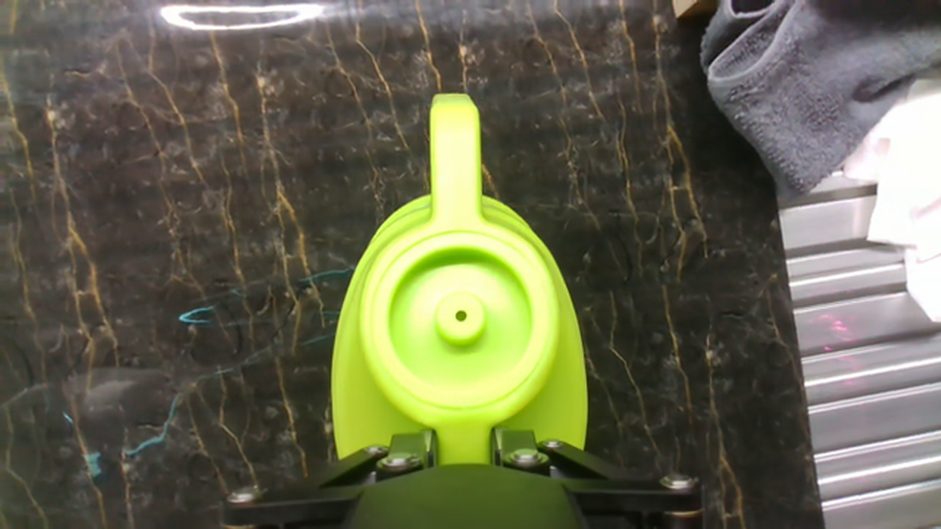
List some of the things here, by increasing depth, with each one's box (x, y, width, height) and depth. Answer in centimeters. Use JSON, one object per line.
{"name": "gray towel", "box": [701, 0, 240, 195], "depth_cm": 46.9}
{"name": "white paper towel", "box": [844, 78, 97, 244], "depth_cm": 51.0}

